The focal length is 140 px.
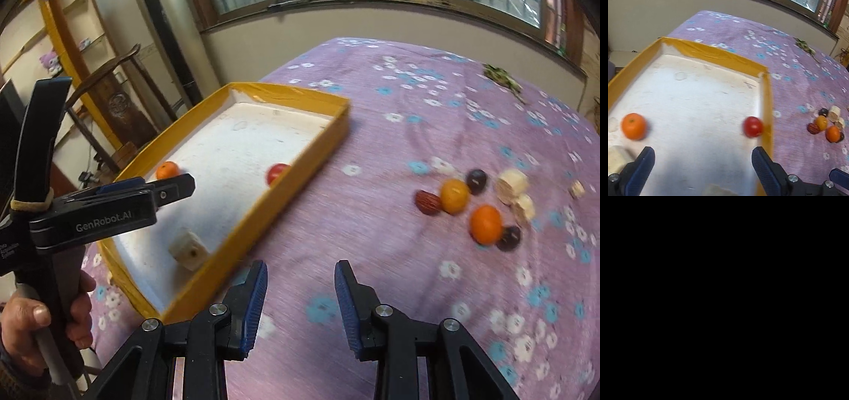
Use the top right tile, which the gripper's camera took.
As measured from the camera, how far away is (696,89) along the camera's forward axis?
23.8cm

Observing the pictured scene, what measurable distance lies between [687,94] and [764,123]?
130 millimetres

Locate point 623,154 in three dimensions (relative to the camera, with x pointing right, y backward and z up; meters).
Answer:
(-0.110, -0.113, -0.060)

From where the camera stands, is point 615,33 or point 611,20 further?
point 615,33

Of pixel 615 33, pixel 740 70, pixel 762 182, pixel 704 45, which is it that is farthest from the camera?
pixel 615 33

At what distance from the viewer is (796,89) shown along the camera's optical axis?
0.321 metres

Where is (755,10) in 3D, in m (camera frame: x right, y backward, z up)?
(0.272, -1.097, 0.771)

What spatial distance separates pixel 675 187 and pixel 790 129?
207mm

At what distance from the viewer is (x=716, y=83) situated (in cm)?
26.1

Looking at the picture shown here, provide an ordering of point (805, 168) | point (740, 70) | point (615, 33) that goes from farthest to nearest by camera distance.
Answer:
point (615, 33)
point (740, 70)
point (805, 168)

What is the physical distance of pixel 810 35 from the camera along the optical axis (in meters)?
1.158

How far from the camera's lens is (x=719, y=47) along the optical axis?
367 mm

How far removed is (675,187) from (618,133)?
10.6cm

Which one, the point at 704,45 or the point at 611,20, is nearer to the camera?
the point at 704,45

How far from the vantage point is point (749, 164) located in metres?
0.178

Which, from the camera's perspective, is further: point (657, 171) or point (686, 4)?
point (686, 4)

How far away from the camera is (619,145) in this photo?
0.137 m

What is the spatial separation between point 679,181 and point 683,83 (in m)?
0.162

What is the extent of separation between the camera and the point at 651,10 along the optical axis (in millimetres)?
1085

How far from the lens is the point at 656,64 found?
0.827 feet

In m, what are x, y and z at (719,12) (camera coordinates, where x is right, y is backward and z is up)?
(-0.050, -1.133, 0.776)

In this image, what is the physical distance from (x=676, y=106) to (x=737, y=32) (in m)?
0.362

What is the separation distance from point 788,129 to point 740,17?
3.958ft
